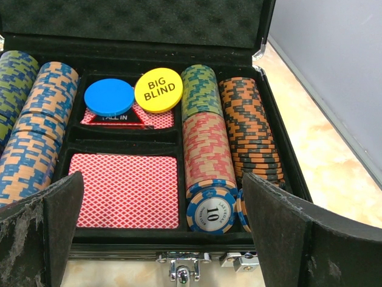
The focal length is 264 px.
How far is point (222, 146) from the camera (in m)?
0.214
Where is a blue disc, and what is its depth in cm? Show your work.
Position in the image: (108, 96)
Opposite edges: (84, 97), (133, 97)
Span in the image = 133 - 84 = 49 px
True span ~ 4.9 cm
Distance from the camera = focal length * true span / span in the image = 264 * 4.9 / 49 = 26.4 cm
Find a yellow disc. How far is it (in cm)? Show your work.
Position in the image: (159, 89)
Opposite edges: (141, 107), (176, 72)
Span in the image = sqrt((176 - 141)**2 + (107 - 72)**2) = 49 px
True span ~ 5.1 cm
Distance from the camera = focal length * true span / span in the image = 264 * 5.1 / 49 = 27.5 cm
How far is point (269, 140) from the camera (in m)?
0.231
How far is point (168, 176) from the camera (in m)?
0.218
